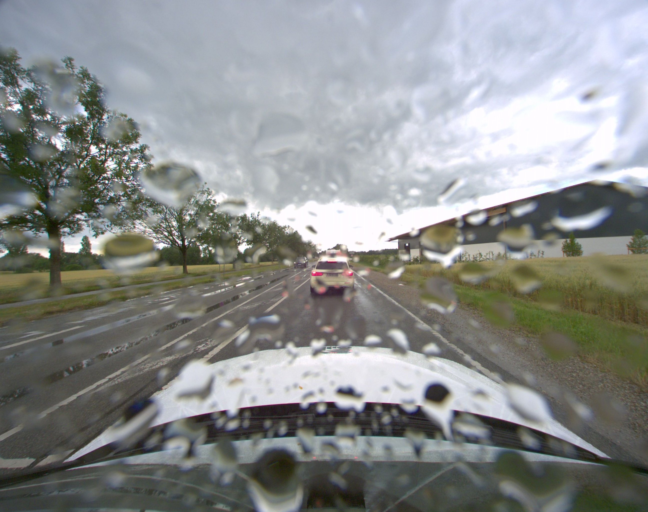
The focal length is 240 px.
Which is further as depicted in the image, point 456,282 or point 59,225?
point 59,225

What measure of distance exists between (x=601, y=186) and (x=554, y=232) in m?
8.82

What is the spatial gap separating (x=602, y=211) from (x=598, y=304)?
40055mm

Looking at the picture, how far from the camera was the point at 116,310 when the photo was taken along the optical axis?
867cm

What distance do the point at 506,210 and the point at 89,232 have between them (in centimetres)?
4270

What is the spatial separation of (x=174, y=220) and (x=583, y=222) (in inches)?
2079

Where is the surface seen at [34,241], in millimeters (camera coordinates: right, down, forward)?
(-20473, -931, 16870)

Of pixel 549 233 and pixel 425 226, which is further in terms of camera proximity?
pixel 425 226

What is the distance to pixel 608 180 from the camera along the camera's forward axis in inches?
1248

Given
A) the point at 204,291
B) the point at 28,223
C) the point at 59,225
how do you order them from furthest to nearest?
the point at 59,225, the point at 28,223, the point at 204,291

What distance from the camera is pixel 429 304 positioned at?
766 cm

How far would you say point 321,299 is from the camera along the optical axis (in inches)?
360

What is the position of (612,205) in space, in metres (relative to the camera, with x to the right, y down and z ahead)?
(38.28, -6.48, 32.66)

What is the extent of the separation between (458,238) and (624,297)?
144 ft

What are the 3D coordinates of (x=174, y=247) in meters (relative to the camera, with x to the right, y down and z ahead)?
(-18.40, -0.88, 28.88)

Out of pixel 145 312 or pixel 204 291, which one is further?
pixel 204 291

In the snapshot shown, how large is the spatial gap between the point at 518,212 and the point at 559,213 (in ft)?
18.3

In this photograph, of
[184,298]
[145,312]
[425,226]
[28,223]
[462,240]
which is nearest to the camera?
[145,312]

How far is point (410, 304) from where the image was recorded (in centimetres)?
776

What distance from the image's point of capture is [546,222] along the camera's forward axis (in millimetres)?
32874

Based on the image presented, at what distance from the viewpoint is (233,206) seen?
4414 cm

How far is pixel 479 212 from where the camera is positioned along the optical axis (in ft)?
117

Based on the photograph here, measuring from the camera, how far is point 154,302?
32.4 feet
